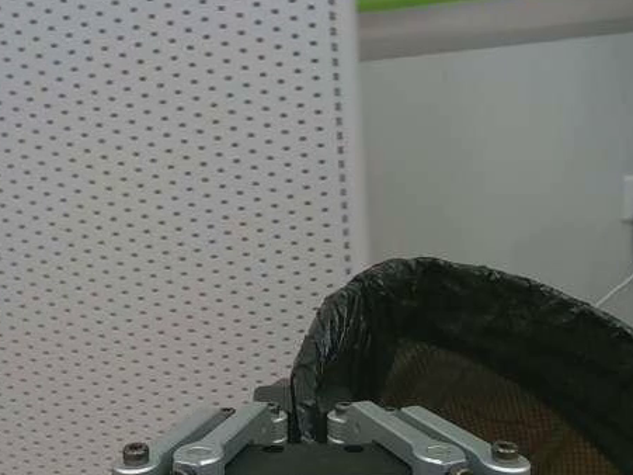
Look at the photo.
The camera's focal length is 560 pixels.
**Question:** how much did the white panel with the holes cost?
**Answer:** there's no way to tell its price from the photo.

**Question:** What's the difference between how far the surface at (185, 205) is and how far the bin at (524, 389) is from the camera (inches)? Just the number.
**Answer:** 11.4

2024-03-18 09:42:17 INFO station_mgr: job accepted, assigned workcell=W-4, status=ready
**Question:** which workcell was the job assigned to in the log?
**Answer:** workcell W-4

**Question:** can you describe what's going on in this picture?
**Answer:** a metal gripper pokes up from the bottom of the frame, close to a round mesh container lined with a black plastic bag. on the left there's a big white panel covered in small holes, and behind it all is a plain pale wall with a bit of green at the top.

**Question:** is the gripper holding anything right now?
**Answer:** it doesn't look like it's holding anything.

